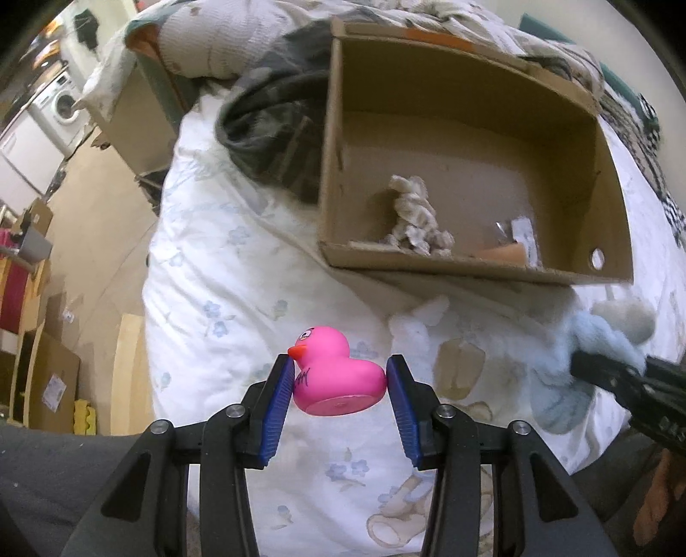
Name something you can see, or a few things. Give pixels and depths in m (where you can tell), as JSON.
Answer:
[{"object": "pink rubber duck", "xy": [337, 372], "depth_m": 0.105}, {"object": "bed", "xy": [223, 274], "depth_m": 0.216}, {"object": "cardboard box", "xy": [467, 268]}]

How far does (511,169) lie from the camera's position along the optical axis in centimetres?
22.8

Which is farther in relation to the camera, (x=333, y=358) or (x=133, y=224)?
(x=133, y=224)

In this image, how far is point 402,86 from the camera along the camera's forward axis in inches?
7.45

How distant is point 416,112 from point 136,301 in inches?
37.37

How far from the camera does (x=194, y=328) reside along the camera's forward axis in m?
0.201

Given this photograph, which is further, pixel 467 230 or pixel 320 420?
pixel 467 230

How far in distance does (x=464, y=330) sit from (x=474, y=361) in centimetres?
2.8

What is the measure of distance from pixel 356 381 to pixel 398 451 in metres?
0.112

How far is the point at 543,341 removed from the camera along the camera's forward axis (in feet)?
0.646

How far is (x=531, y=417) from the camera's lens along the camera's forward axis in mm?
172

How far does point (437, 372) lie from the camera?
191 millimetres

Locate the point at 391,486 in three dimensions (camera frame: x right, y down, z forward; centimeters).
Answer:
(3.9, 14.7, 15.7)

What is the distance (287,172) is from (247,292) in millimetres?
116

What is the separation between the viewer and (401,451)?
0.554ft

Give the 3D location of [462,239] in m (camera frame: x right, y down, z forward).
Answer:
(0.114, -0.048, 0.224)

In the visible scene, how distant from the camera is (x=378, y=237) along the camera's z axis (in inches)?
8.96

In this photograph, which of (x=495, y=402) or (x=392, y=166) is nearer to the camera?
(x=495, y=402)
